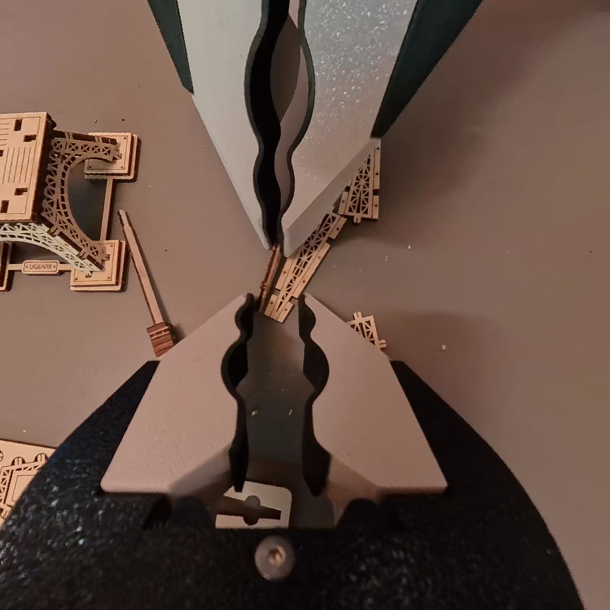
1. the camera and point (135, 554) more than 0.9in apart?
Yes
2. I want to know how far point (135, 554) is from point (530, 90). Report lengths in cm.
Around 24.3cm
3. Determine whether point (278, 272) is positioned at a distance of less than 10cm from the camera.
No
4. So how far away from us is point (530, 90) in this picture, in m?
Around 0.185m
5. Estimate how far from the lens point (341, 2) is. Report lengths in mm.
Around 82mm
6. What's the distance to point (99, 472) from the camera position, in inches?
Around 2.4in
